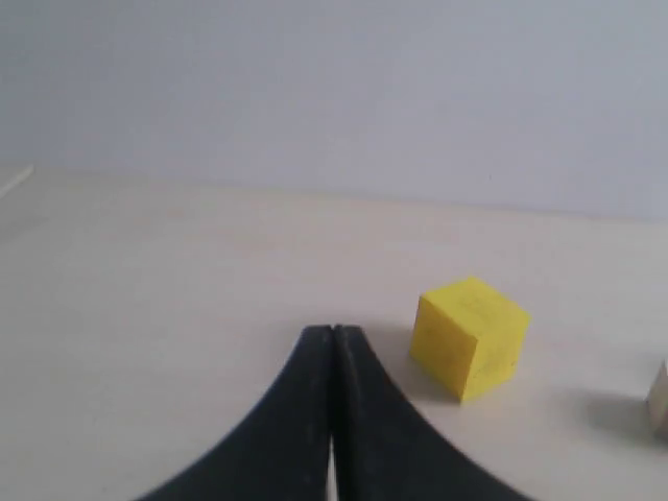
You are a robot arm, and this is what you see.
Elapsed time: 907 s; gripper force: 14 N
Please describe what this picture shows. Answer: A yellow cube rests on a pale surface in front of a plain, light wall, with dark gripper fingers at the bottom and part of a beige object at the right edge.
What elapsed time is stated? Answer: The stated elapsed time is 907 s.
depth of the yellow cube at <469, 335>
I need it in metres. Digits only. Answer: 0.367
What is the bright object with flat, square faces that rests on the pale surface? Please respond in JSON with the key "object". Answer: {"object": "yellow cube"}
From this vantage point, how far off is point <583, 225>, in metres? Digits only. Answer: 0.696
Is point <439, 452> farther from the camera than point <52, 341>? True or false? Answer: False
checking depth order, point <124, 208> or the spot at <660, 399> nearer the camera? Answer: spot at <660, 399>
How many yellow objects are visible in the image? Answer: One yellow object.
